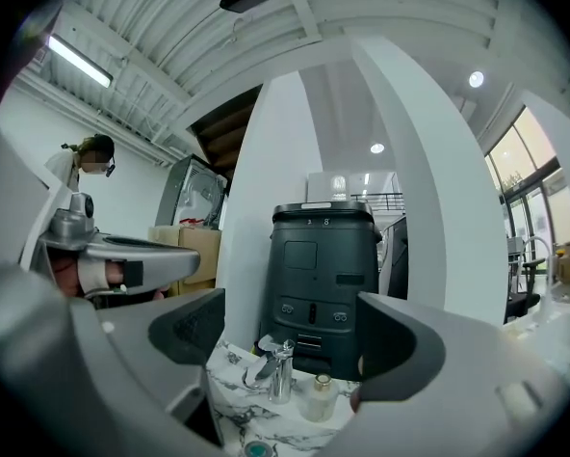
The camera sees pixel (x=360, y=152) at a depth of 463 centimetres.
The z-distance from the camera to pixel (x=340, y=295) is 54 centimetres.
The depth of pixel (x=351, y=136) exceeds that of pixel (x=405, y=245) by 356 centimetres.
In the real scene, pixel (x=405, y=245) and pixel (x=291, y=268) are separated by 61 centimetres, point to point.
